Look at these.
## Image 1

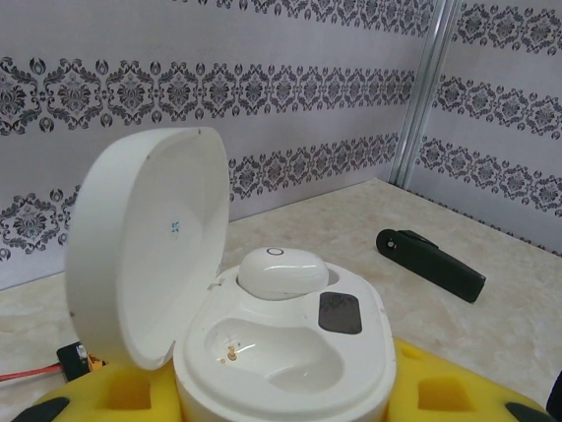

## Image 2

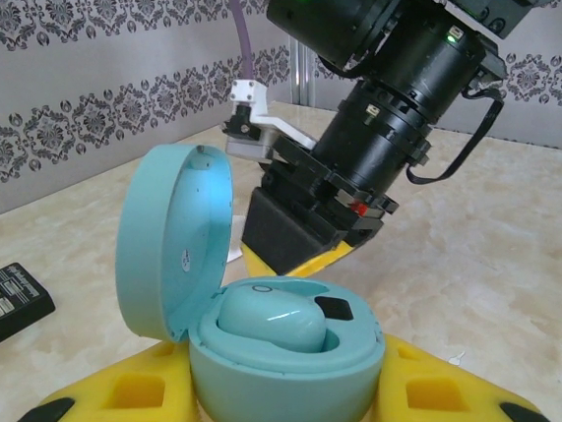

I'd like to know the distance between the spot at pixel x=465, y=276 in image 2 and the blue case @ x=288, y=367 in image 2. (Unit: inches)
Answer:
12.0 inches
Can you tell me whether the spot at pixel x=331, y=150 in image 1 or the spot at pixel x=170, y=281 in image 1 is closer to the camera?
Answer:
The spot at pixel x=170, y=281 in image 1
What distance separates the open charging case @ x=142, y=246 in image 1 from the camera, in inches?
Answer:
2.5 inches
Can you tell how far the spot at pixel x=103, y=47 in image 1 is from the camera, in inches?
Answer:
15.6 inches
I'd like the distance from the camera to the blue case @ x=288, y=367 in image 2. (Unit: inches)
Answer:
2.4 inches
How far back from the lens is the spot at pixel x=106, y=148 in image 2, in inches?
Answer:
21.2 inches
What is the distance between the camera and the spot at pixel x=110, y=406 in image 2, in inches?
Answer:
2.5 inches
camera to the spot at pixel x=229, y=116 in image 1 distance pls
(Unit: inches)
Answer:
21.3 inches
